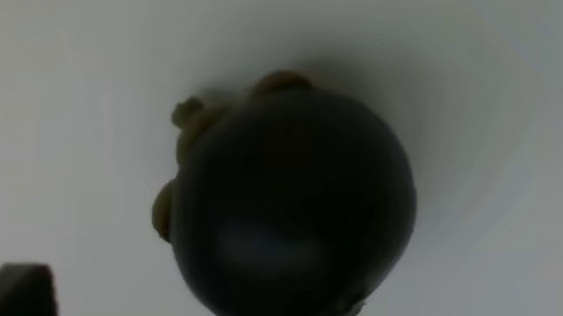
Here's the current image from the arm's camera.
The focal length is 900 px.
- I need the width of the dark green round fruit at <294, 211>. Answer in a sentence.
- The dark green round fruit at <294, 211> measures 5.8 centimeters across.
